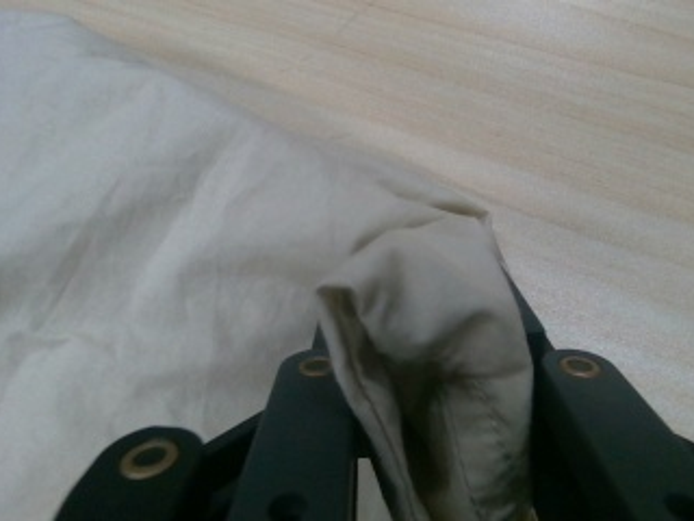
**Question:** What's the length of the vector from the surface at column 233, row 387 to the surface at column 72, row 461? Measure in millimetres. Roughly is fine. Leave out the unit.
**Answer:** 40

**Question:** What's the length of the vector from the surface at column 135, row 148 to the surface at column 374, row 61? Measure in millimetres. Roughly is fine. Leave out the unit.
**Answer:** 70

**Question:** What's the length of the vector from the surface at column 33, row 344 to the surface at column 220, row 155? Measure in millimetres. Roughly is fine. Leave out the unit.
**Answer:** 66

